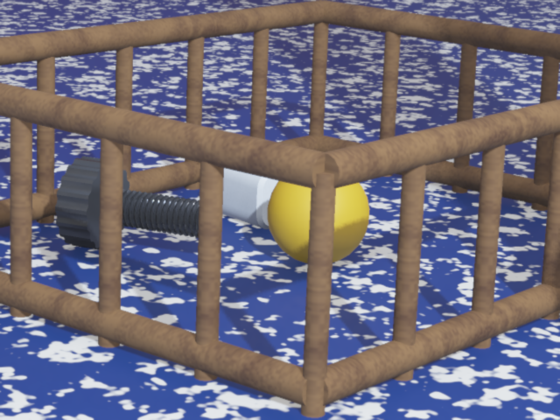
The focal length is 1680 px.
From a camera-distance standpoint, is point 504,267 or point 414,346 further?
point 504,267

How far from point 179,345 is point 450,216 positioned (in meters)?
0.257

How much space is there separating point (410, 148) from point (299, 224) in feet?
0.475

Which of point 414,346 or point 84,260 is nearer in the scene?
point 414,346

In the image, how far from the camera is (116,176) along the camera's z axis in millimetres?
578

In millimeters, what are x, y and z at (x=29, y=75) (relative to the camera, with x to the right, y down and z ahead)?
(-166, -89, 1111)

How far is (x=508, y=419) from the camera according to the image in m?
0.541

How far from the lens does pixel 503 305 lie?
61.5cm

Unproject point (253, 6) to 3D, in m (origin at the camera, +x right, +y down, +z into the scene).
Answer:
(-0.024, -0.181, 1.491)

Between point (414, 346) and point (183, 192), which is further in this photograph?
point (183, 192)

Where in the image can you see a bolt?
(136, 207)

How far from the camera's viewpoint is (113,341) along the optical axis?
1.934 feet

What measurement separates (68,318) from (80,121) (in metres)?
0.073

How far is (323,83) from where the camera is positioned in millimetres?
886

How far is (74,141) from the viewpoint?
92.0cm

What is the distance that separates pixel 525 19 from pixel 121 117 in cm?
96.0

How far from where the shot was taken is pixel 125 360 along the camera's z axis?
0.581 meters

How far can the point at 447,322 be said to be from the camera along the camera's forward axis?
592mm
